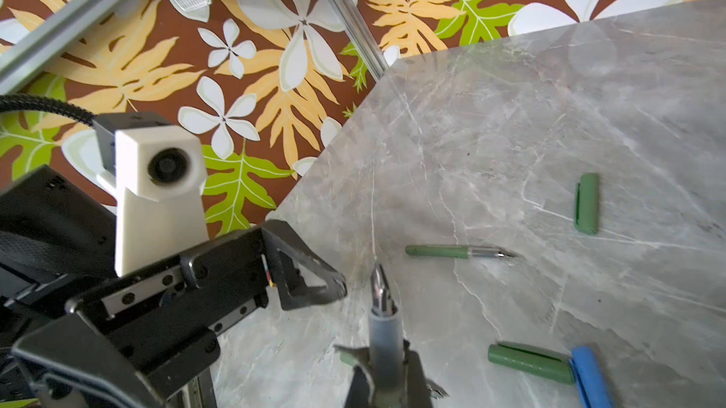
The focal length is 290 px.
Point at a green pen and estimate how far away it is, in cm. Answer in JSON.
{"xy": [418, 249], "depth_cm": 33.3}
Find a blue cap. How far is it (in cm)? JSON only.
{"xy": [598, 406], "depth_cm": 18.1}
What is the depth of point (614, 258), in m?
0.229
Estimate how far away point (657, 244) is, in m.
0.219
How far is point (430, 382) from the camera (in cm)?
25.4
